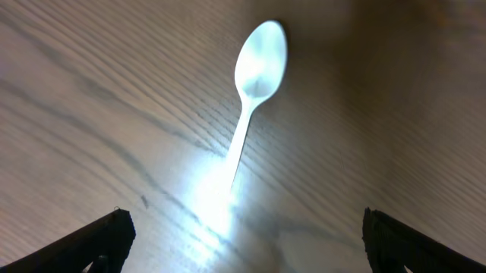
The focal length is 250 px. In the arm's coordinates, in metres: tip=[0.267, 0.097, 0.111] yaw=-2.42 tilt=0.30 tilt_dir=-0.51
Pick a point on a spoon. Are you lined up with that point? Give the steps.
Spoon: pixel (262, 58)
Where the gripper would land: (258, 151)
Error right in the picture ≈ 0.002 m
Error up in the picture ≈ 0.078 m
Picture right, in the arm's axes = (cos(yaw), sin(yaw)) = (cos(-2.42), sin(-2.42)) = (-0.751, -0.661)
Picture up, in the arm's axes = (-sin(yaw), cos(yaw)) = (0.661, -0.751)
Move = error right * picture right + error up * picture up = 0.002 * (-0.751, -0.661) + 0.078 * (0.661, -0.751) = (0.050, -0.060) m
Target = tip + move = (0.267, 0.097) + (0.050, -0.060) = (0.317, 0.037) m
Distance to move = sqrt(0.050^2 + (-0.060)^2) = 0.078 m
Lined up (within 0.02 m)? 0.078 >= 0.02, so no
